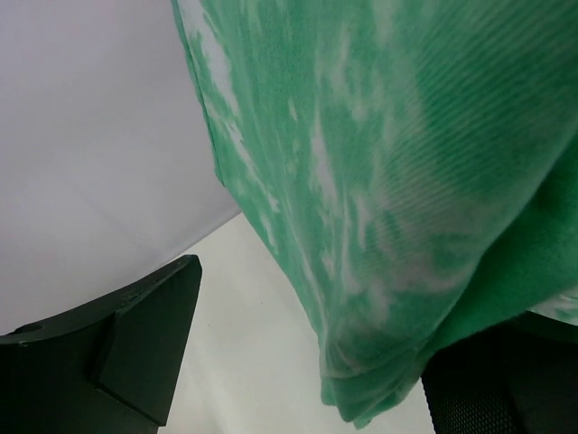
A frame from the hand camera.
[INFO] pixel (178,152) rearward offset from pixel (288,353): 4.0 in
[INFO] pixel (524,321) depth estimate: 3.1 in
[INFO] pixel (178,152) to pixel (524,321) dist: 20.6 in
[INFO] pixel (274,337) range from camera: 17.9 in
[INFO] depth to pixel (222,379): 17.4 in
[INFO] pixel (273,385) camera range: 16.4 in
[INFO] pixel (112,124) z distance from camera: 18.5 in
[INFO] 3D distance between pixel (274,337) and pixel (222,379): 3.2 in
